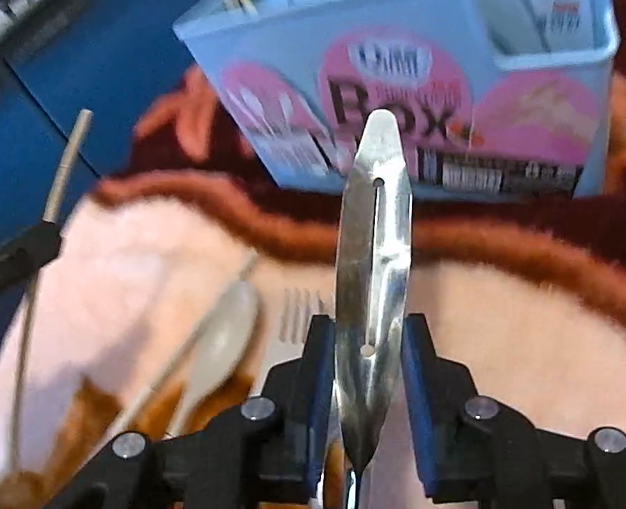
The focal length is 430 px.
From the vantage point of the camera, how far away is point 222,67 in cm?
18.5

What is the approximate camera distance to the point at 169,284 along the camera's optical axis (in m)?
0.235

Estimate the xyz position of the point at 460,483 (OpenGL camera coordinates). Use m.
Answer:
(0.026, -0.043, -0.068)

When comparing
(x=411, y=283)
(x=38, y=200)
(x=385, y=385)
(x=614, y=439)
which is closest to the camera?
(x=614, y=439)

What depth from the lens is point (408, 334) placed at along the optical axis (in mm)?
115

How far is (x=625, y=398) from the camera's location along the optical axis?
10.8cm

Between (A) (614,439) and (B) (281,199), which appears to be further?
(B) (281,199)

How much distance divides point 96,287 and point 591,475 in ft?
0.959

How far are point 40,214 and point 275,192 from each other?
66.5 cm

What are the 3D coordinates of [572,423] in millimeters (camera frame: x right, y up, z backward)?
(82, -57, -113)

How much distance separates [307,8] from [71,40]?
0.622 metres

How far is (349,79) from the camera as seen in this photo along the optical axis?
0.516 feet

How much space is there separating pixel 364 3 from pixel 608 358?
14.7 cm

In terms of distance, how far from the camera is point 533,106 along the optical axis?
5.25 inches

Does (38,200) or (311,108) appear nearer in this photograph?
(311,108)

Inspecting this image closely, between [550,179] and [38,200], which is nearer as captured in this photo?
[550,179]

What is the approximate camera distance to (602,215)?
0.482 feet

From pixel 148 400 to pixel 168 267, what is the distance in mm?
80

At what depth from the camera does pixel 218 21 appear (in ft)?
0.530

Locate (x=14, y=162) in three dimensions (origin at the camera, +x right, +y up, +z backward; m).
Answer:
(-0.533, 0.146, -0.610)

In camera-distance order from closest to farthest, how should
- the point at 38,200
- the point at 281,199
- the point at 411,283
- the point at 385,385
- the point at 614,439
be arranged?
the point at 614,439 < the point at 385,385 < the point at 411,283 < the point at 281,199 < the point at 38,200

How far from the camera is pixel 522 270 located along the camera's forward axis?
0.500 ft
